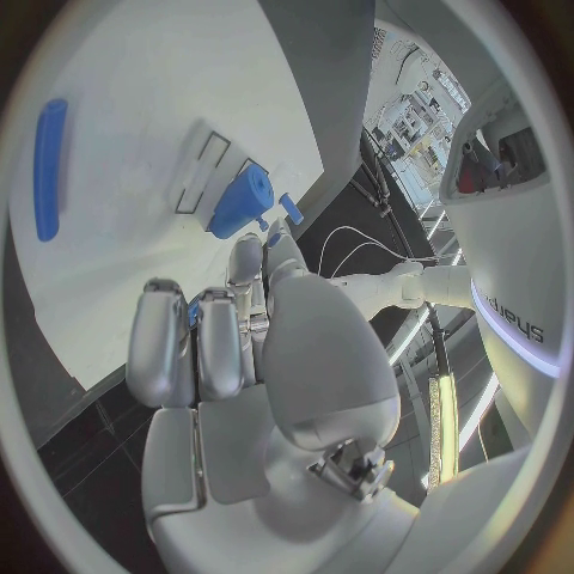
Question: How much more remote from the camera is the spot at (383, 128) than the spot at (327, 113)?
Answer: 175cm

Question: From where this photo was taken, how far away is the spot at (396, 148)?
Answer: 204cm

Question: what depth is the spot at (410, 385) at
Answer: 192cm

Question: Which is nearer to the camera, would you say: the spot at (414, 386) or the spot at (359, 284)?
Answer: the spot at (359, 284)

Question: Along the viewing direction, how far away is the spot at (255, 150)?
Answer: 12cm

